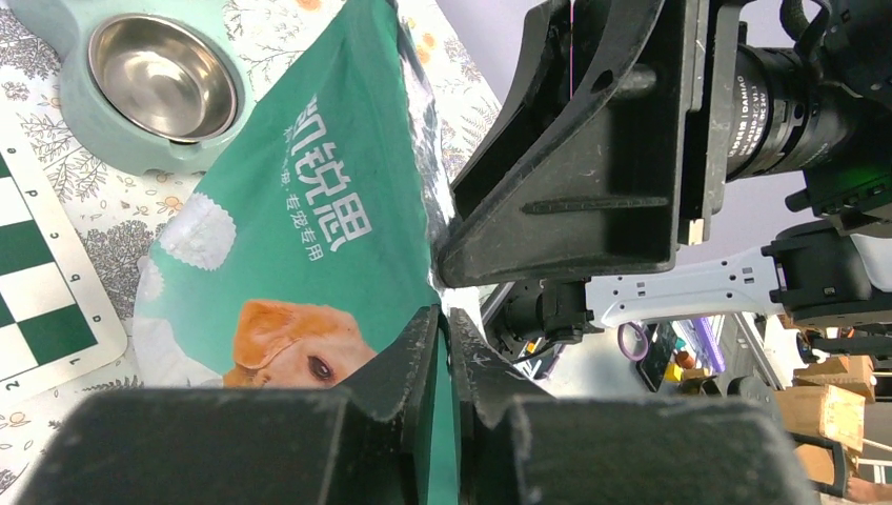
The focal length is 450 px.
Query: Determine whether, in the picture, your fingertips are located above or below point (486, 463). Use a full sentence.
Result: In the picture, the fingertips are above point (486, 463).
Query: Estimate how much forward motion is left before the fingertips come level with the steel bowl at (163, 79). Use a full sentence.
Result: Ignoring sideways offset, the steel bowl at (163, 79) is ahead of the fingertips along the tool axis by 32.0 centimetres.
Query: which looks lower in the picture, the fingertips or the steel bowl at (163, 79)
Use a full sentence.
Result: The fingertips are lower in the picture.
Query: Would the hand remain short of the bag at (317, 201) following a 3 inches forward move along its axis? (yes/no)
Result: no
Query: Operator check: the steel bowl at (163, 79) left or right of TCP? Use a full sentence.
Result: To reach the steel bowl at (163, 79), the hand has to go left.
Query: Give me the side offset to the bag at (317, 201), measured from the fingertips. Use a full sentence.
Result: The lateral offset of the bag at (317, 201) from the gripper fingertips is 4.9 centimetres to the left.
